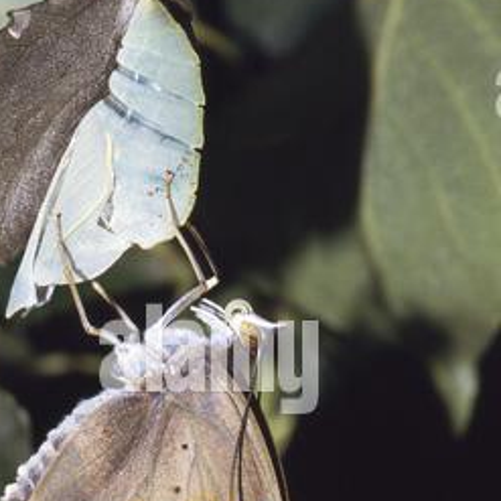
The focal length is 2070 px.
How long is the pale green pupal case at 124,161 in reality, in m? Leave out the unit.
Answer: 0.024
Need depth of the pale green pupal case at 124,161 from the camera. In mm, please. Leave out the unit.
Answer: 152
